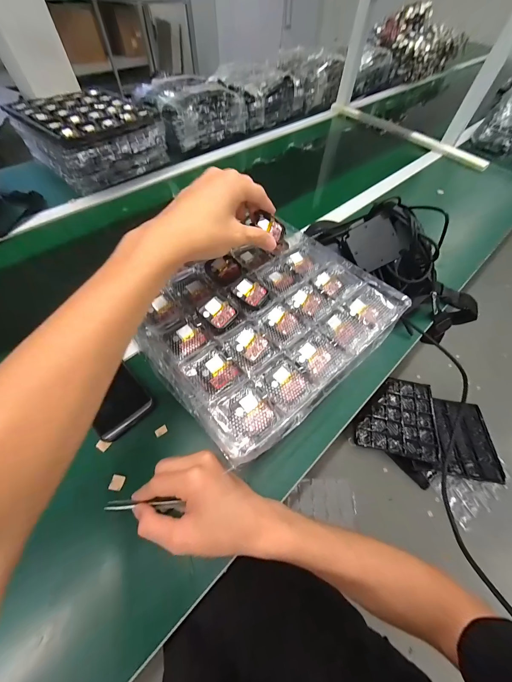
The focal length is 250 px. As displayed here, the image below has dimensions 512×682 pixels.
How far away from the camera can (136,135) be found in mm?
617

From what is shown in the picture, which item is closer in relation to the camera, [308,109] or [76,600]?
[76,600]

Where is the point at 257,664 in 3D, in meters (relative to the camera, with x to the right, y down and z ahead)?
(0.002, 0.449, 0.343)

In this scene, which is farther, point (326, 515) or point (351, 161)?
point (351, 161)

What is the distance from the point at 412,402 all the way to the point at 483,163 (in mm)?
867

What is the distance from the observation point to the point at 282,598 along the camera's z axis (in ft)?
1.283

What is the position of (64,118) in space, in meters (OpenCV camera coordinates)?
(-0.443, -0.513, 0.572)

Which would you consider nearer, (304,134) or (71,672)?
(71,672)

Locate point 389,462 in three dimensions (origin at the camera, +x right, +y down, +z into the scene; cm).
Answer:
(51.5, 47.1, 95.8)

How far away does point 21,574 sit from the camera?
1.007 feet

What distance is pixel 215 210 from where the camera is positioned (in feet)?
0.778

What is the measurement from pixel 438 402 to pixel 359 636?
91.8 centimetres

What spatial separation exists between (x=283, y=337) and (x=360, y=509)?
0.915 metres

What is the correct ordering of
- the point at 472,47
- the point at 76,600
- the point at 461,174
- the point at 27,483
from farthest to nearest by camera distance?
the point at 472,47
the point at 461,174
the point at 76,600
the point at 27,483

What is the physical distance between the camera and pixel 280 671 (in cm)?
34.4

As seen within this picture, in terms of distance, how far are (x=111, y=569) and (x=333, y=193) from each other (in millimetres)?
1558

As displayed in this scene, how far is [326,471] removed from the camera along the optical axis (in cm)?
93.9

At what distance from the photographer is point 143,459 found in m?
0.322

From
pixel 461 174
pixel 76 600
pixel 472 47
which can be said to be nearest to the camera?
pixel 76 600

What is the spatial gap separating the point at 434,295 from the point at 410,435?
763 mm

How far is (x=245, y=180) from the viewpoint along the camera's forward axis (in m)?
0.260

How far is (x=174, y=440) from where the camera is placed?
337 millimetres

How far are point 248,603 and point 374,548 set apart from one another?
23.5 centimetres
